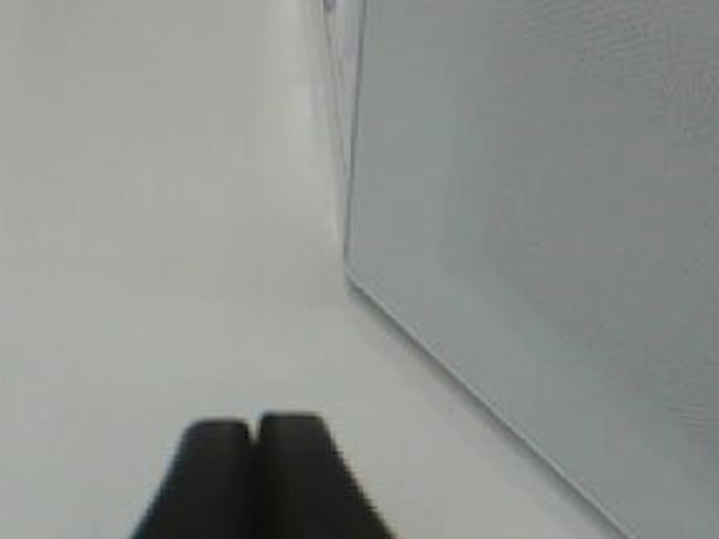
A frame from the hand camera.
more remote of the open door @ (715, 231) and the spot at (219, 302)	spot at (219, 302)
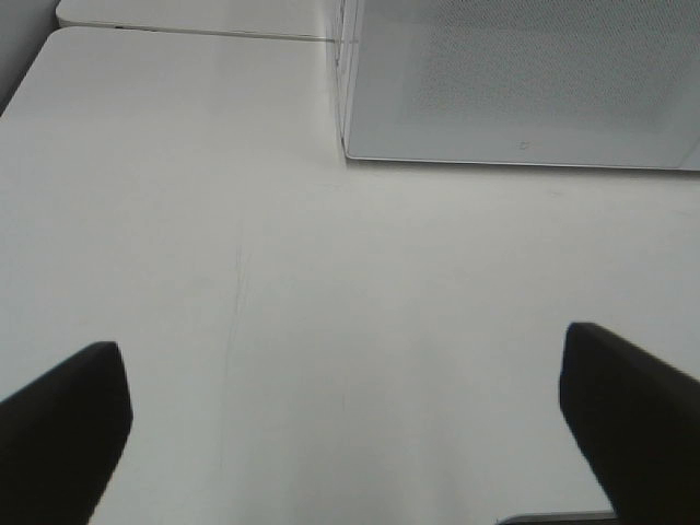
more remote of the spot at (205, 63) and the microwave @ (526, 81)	spot at (205, 63)
